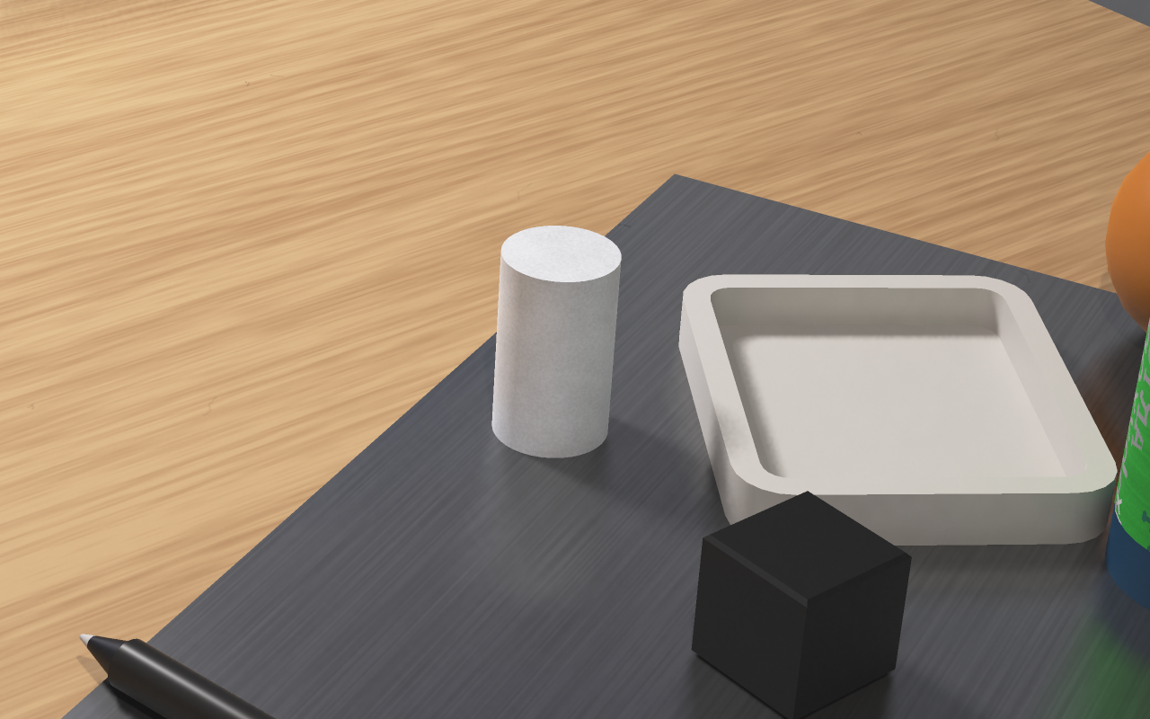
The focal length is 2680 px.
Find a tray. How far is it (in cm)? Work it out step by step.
Position in the image: (895, 406)
Endpoints: (696, 409), (1088, 410)
Span in the image = sqrt((1088 - 696)**2 + (410 - 409)**2) = 392 px
Physical span ~ 9.9 cm
Distance = focal length * physical span / span in the image = 2680 * 9.9 / 392 = 67.7 cm
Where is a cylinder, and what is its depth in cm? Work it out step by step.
Position in the image: (555, 341)
Endpoints: (545, 456), (563, 226)
Span in the image = sqrt((563 - 545)**2 + (456 - 226)**2) = 231 px
Physical span ~ 5.8 cm
Distance = focal length * physical span / span in the image = 2680 * 5.8 / 231 = 67.3 cm
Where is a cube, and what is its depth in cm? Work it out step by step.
Position in the image: (800, 604)
Endpoints: (702, 544), (895, 666)
Span in the image = sqrt((895 - 702)**2 + (666 - 544)**2) = 228 px
Physical span ~ 5.3 cm
Distance = focal length * physical span / span in the image = 2680 * 5.3 / 228 = 62.3 cm
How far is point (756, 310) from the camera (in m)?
0.73
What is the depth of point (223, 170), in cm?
80.6
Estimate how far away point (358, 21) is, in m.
0.91
